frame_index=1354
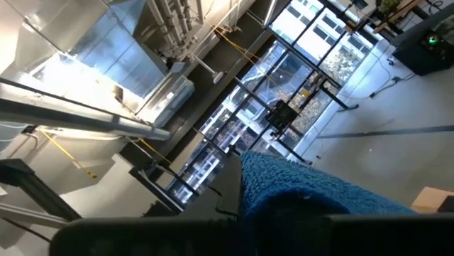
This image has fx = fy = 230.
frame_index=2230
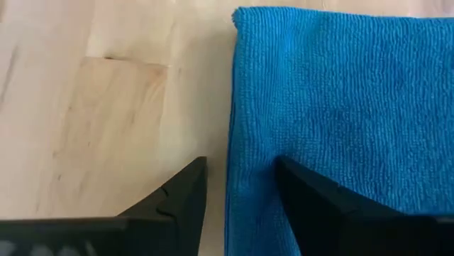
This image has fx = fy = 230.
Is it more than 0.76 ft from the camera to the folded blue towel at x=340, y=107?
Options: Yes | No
No
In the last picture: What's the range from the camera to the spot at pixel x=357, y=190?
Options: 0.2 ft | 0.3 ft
0.3 ft
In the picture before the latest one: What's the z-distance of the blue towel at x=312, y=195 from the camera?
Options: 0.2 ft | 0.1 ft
0.2 ft
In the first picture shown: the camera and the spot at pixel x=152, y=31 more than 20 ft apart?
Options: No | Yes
No
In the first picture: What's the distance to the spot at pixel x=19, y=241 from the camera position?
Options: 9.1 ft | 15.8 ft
9.1 ft
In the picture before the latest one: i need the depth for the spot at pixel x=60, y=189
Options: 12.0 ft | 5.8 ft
12.0 ft
